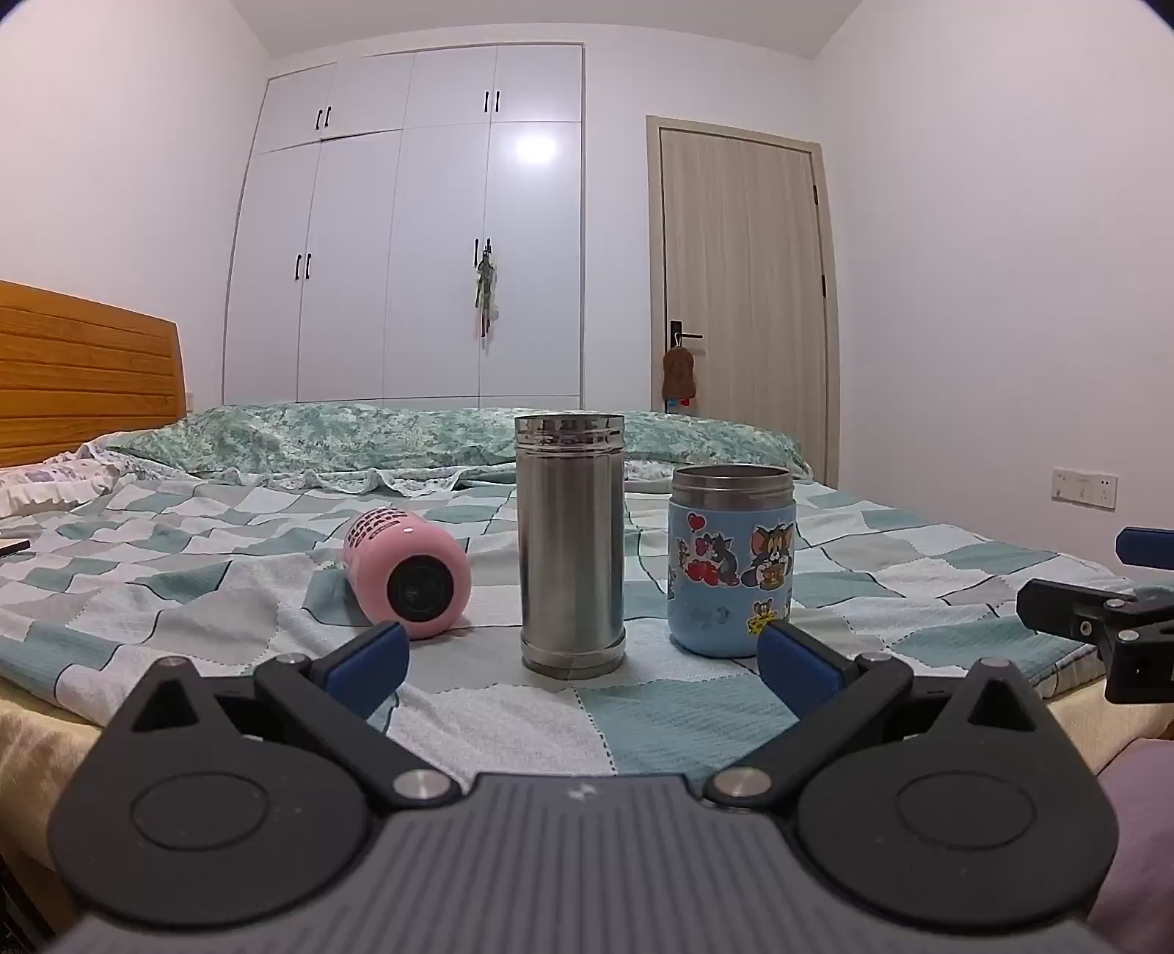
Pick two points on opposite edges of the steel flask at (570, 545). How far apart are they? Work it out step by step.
Actual size ≈ 6.1 cm
Endpoints: (519, 546), (624, 545)
Size in pixels = √((624 − 519)² + (546 − 545)²) = 105 px
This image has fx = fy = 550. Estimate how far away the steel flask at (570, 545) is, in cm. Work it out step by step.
Depth = focal length × actual size ÷ size in pixels = 550 × 6.1 ÷ 105 = 32.0 cm
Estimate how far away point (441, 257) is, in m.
2.215
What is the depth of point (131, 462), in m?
0.968
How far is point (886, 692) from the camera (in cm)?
8.3
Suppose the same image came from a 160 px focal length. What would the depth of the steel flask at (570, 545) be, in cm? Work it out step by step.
Depth = focal length × actual size ÷ size in pixels = 160 × 6.1 ÷ 105 = 9.3 cm
